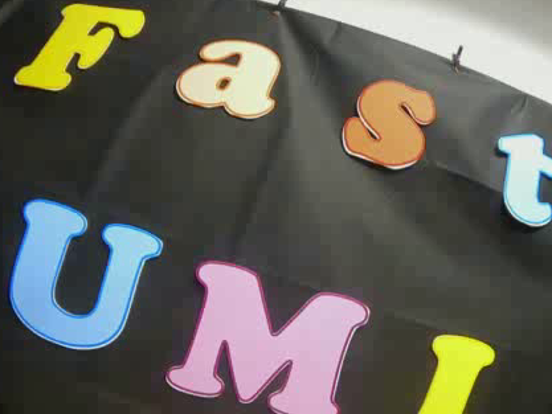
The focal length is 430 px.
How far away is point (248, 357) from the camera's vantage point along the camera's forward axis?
0.777 meters

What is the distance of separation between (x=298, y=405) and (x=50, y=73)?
1.051m

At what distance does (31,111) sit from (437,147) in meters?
0.969

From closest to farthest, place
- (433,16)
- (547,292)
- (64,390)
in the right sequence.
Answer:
(64,390) → (547,292) → (433,16)

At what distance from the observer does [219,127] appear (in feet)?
2.995

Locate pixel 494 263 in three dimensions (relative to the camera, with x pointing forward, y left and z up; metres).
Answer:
(0.862, -0.478, -0.138)

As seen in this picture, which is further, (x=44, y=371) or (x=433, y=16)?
(x=433, y=16)

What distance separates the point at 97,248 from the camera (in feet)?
2.709

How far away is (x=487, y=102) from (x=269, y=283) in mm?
747

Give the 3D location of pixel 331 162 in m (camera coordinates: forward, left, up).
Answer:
(0.902, -0.114, 0.109)

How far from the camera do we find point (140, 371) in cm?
76.3

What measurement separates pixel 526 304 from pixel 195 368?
28.84 inches

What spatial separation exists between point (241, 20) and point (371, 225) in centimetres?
67.1

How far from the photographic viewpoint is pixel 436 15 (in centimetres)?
137.2

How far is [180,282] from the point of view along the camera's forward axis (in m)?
0.815

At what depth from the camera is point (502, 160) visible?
36.83 inches

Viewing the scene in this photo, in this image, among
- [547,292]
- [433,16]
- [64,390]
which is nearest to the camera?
[64,390]

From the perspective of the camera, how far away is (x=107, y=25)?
3.267ft

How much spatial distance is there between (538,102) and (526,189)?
323 millimetres

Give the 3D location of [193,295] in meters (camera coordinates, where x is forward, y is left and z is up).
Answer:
(0.809, 0.162, -0.190)

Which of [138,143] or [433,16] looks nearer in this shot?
[138,143]

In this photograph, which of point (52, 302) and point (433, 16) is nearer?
point (52, 302)

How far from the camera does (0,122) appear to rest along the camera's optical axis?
0.901 m
